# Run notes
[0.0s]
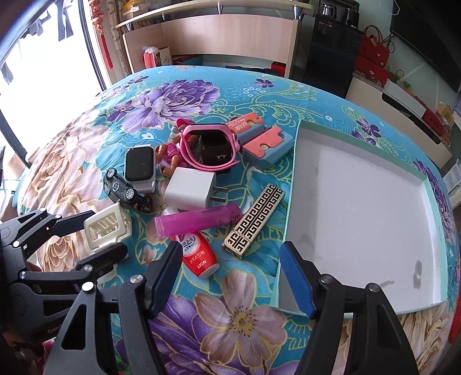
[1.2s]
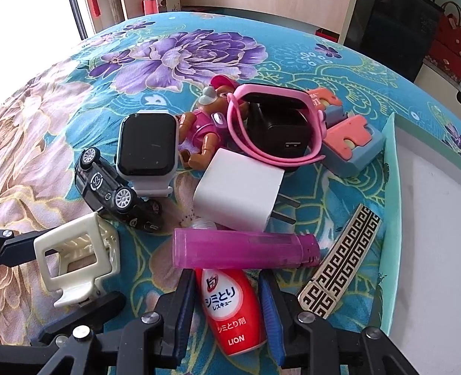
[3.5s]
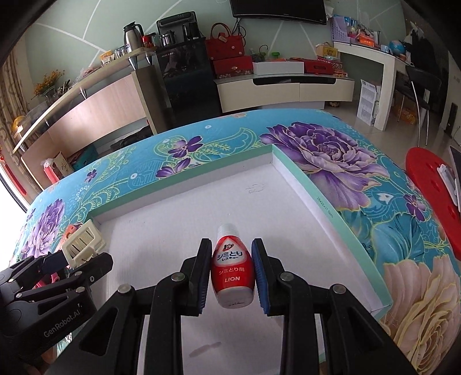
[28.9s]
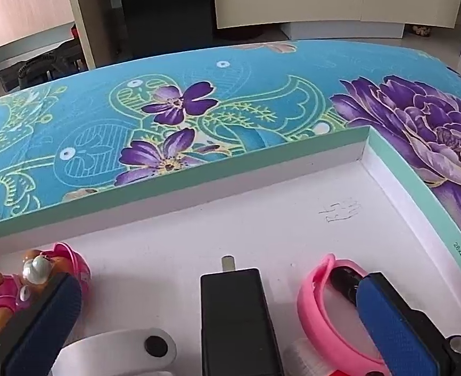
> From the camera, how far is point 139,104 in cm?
28.7
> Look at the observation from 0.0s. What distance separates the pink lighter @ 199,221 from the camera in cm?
14.8
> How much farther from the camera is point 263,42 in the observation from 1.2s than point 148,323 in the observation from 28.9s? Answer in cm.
13.0
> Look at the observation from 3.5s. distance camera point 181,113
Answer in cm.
111.9
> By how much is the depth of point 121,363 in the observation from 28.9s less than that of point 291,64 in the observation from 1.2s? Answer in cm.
14.7
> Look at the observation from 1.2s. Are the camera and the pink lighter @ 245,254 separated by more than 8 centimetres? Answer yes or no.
Yes.
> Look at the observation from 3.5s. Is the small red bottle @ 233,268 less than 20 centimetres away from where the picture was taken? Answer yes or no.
Yes.
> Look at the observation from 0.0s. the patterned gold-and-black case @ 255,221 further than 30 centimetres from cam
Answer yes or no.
No.
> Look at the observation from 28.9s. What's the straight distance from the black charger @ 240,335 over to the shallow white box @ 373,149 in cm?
16.1
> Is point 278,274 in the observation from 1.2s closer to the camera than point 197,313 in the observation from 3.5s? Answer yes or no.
No.
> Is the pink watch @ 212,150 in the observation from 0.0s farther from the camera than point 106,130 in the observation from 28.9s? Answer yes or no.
No.
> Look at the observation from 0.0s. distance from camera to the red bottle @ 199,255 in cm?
13.6
